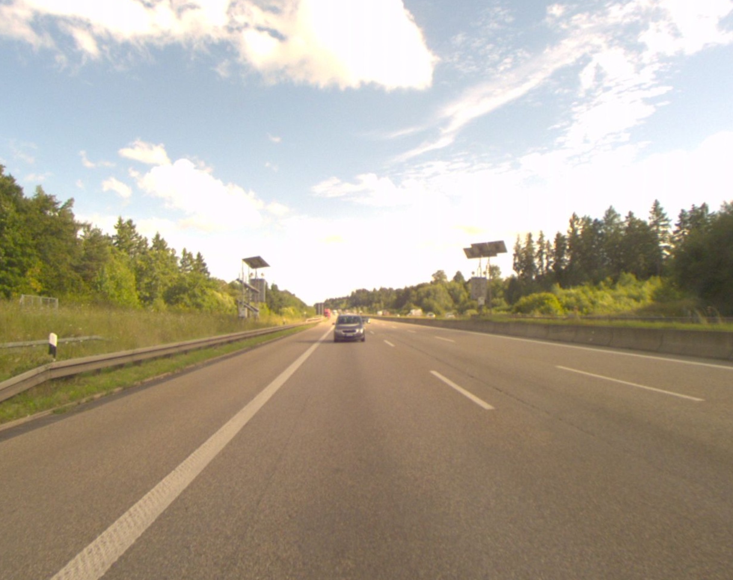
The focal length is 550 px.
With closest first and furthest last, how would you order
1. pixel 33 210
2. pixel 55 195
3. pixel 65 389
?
1. pixel 65 389
2. pixel 33 210
3. pixel 55 195

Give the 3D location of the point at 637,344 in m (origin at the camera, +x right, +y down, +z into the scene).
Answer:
(9.93, 2.05, 20.71)

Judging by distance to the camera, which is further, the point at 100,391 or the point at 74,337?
the point at 74,337

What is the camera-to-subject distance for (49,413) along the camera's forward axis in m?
9.18

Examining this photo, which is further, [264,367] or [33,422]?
[264,367]

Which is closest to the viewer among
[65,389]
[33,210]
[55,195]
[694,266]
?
[65,389]

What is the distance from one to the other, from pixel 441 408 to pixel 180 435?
4.42 meters

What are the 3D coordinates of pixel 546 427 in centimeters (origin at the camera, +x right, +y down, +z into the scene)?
(256, 198, 792)

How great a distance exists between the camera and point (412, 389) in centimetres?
1199

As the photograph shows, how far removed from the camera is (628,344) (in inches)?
839

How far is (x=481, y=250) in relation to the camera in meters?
46.2

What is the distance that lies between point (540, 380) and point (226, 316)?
30.8 metres

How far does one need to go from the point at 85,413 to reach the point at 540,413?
7994 millimetres

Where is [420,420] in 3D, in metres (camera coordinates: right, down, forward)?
(0.83, 2.06, 8.56)

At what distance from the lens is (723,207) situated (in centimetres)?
4634

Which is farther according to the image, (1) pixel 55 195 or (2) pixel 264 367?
(1) pixel 55 195

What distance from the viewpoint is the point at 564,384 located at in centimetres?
1228

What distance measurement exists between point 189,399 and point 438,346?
16076 millimetres

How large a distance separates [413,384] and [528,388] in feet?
8.47

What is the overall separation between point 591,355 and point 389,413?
41.3 ft

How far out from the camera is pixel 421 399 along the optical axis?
10336 mm

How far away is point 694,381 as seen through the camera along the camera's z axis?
12266mm

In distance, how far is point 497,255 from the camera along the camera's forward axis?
48763 millimetres
